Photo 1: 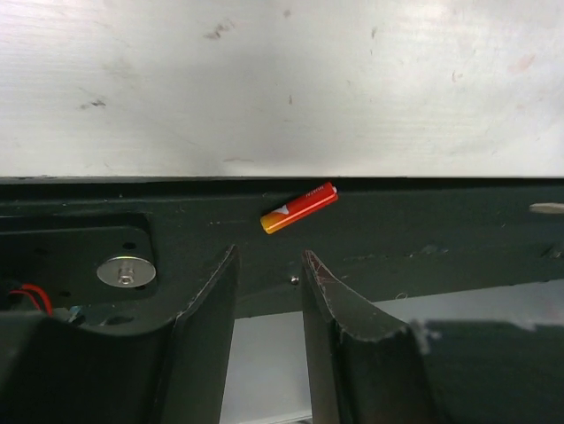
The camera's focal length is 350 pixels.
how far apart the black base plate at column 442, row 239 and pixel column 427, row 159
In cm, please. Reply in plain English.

~8.6 cm

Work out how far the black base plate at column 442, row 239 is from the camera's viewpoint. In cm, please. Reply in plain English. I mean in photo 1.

It's 25.0 cm away.

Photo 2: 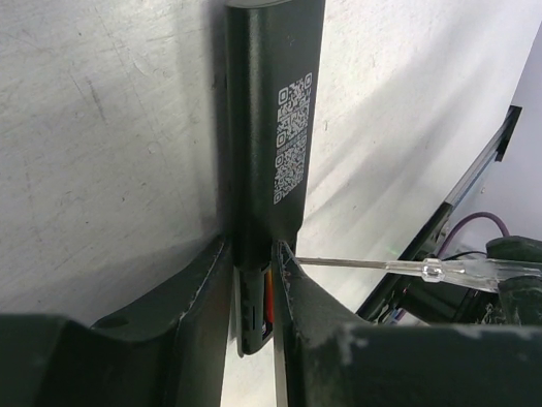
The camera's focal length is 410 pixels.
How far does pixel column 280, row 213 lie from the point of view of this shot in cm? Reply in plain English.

Roughly 14.3 cm.

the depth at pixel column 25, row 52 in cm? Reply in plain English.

Somewhere near 7.4 cm.

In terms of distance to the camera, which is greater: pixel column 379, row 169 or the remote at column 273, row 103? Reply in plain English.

Pixel column 379, row 169 is the farther one.

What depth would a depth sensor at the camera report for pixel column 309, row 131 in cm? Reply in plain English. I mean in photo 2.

13.6 cm from the camera.

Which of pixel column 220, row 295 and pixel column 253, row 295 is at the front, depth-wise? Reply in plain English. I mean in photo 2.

Looks like pixel column 220, row 295.

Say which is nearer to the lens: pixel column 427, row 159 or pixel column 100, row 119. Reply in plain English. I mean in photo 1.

It looks like pixel column 100, row 119 is nearer.

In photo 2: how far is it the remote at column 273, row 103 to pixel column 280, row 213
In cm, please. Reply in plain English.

I get 4.4 cm.

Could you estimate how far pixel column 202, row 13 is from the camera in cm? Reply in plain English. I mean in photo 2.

Approximately 10.1 cm.

